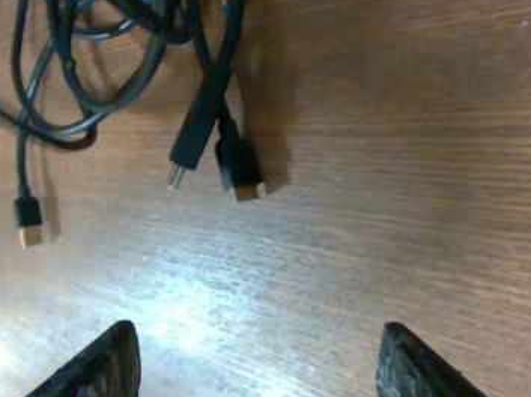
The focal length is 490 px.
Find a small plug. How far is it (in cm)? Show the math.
Position in the image: (27, 203)
Edge pixels: (24, 198), (34, 245)
Apparent size = √((34 − 24)² + (245 − 198)²) = 48 px
True size ≈ 3.3 cm
Depth = focal length × true size ÷ apparent size = 490 × 3.3 ÷ 48 = 33.7 cm
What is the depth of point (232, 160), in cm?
19.7
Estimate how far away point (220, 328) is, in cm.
22.0
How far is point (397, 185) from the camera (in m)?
0.160
